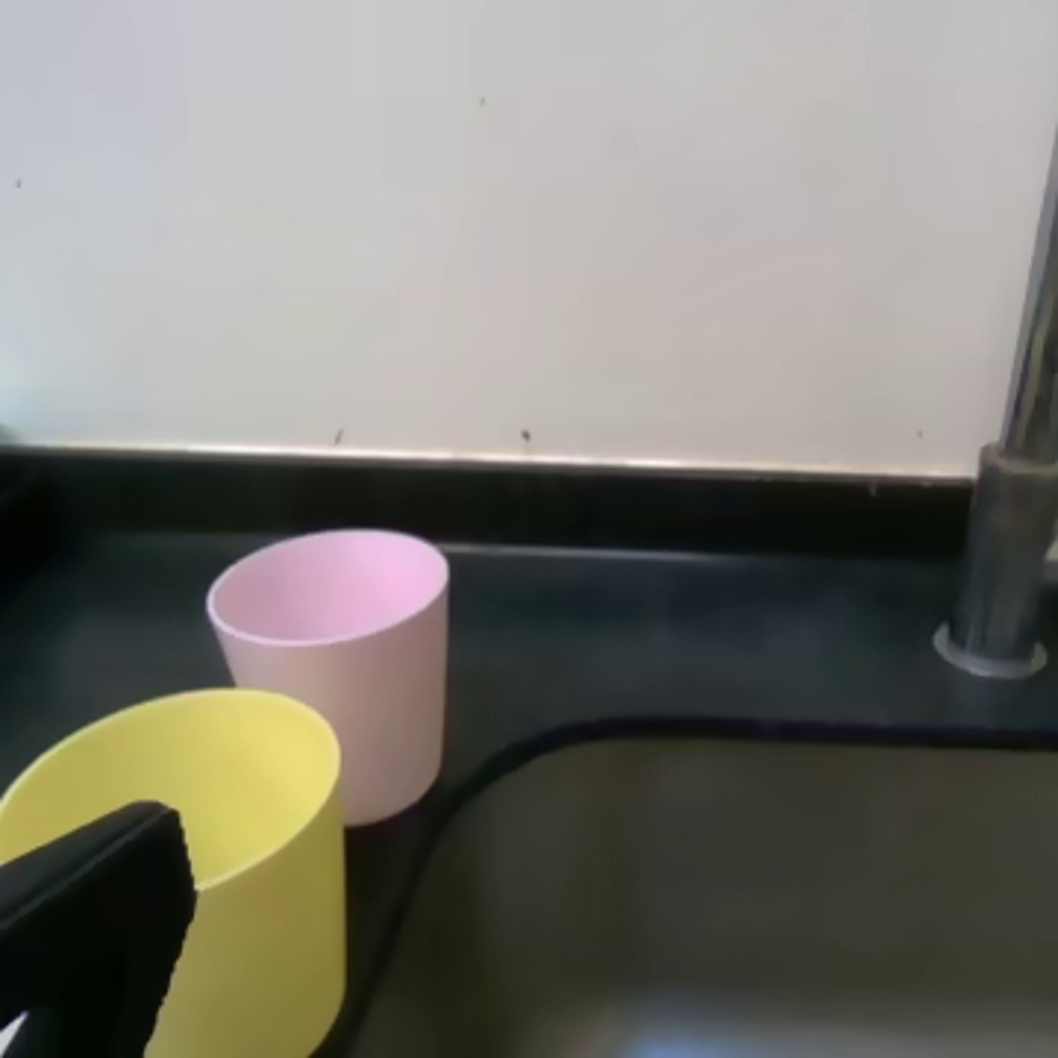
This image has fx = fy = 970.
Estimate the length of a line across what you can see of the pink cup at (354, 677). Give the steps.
True size ≈ 6.6 cm
Endpoints: (233, 677), (445, 677)
Size in the image = 445 − 233 = 212 px
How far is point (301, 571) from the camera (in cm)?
34.2
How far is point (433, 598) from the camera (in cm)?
30.9
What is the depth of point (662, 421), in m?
0.494
